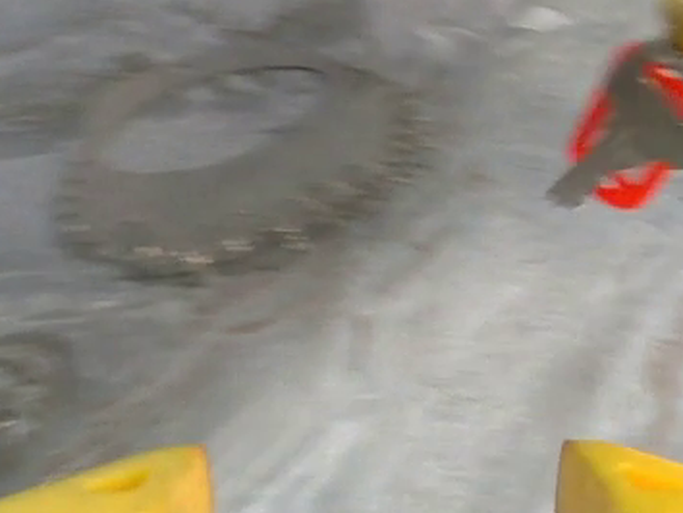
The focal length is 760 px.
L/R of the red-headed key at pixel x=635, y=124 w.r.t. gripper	right
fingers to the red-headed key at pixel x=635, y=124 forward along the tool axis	7 cm
